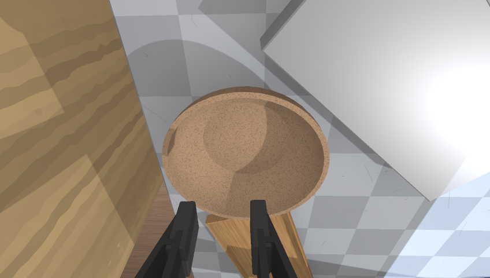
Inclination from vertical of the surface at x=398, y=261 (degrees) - 90 degrees
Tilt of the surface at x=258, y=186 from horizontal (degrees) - 45 degrees
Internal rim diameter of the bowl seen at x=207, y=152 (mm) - 104 millimetres
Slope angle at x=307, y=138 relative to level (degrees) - 53 degrees
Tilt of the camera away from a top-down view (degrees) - 35 degrees
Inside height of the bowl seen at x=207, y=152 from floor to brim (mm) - 31 millimetres
